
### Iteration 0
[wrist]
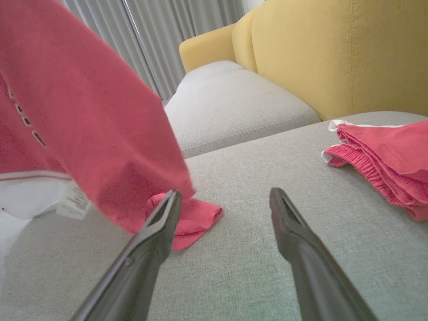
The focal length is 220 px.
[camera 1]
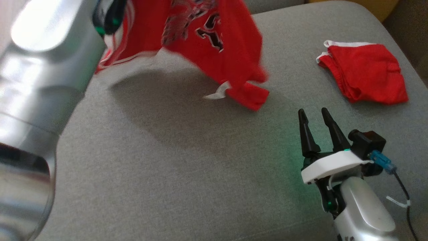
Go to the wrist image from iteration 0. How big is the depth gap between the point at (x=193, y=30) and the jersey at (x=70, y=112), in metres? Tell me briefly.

Something like 3.07 metres.


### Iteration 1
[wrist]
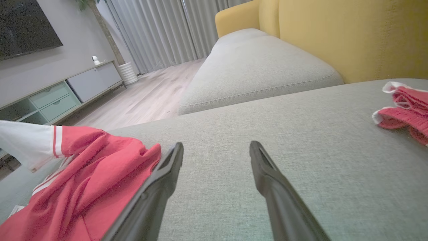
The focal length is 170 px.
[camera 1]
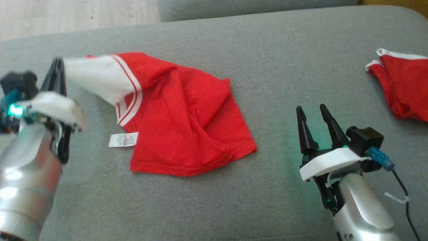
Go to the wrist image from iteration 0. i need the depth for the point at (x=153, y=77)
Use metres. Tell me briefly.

The point at (x=153, y=77) sits about 3.55 metres away.

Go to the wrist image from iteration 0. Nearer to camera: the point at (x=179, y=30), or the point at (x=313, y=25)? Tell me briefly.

The point at (x=313, y=25), by the look of it.


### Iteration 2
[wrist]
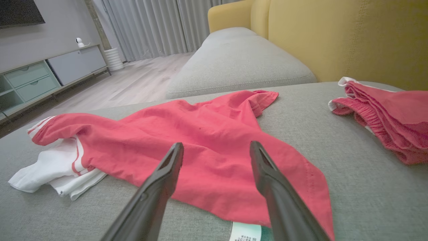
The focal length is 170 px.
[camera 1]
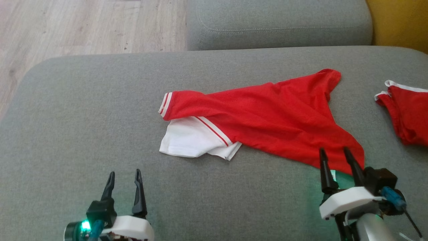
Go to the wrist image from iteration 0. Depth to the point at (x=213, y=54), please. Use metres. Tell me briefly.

Roughly 2.62 metres.

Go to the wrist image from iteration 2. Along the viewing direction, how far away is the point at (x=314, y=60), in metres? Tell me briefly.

The depth is 0.60 metres.

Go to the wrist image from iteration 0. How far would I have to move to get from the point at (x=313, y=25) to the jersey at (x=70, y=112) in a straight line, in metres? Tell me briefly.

They're about 0.60 metres apart.

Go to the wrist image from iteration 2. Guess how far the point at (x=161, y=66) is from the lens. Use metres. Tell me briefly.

The point at (x=161, y=66) sits about 2.70 metres away.

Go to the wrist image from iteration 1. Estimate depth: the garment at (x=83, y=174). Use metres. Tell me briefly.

That's 0.23 metres.

